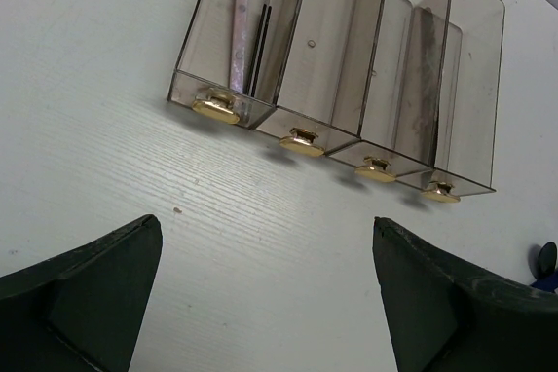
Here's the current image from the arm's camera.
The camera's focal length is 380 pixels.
The photo places the silver fork located at <240, 20> at a depth of 14 in.
To line up with the silver fork located at <240, 20>, the gripper must shift left.
